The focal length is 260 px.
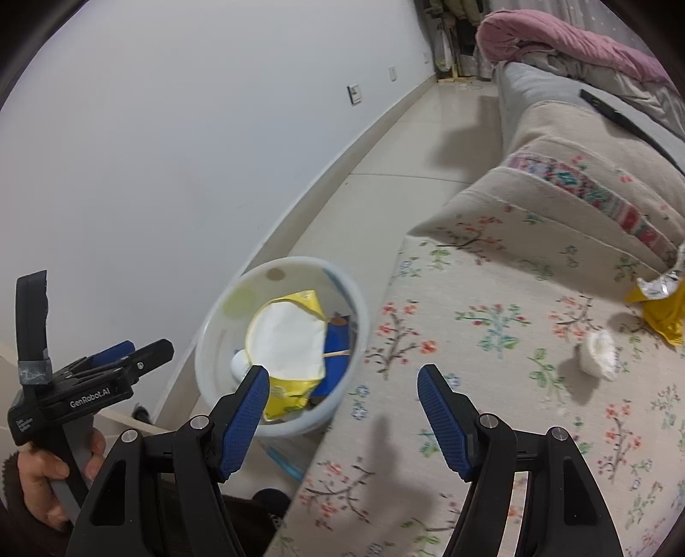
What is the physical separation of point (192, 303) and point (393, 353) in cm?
53.6

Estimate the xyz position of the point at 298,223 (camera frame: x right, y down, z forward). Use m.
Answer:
(-0.140, -0.240, 0.774)

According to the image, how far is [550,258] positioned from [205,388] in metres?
0.329

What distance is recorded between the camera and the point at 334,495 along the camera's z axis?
13.7 cm

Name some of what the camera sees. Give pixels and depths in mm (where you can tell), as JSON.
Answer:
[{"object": "floral sofa cover", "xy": [492, 342], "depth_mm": 163}, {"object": "crumpled white tissue", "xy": [600, 355]}, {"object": "yellow wrapper", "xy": [659, 309]}, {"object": "bucket", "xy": [213, 342], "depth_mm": 270}]

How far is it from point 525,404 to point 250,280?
0.949ft

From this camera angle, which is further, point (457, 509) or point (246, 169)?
point (246, 169)

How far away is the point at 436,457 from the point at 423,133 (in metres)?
1.285

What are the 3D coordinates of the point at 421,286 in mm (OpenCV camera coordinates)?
(60, -12, 202)

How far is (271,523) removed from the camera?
0.317 meters

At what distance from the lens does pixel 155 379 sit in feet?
1.593

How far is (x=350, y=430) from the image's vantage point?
15.9 centimetres

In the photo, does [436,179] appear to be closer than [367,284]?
No

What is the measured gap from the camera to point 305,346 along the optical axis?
24.3 centimetres

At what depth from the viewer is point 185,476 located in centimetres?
4.8

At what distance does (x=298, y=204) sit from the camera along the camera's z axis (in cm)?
75.2

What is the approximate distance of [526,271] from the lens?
179 millimetres

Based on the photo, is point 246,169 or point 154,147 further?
point 246,169
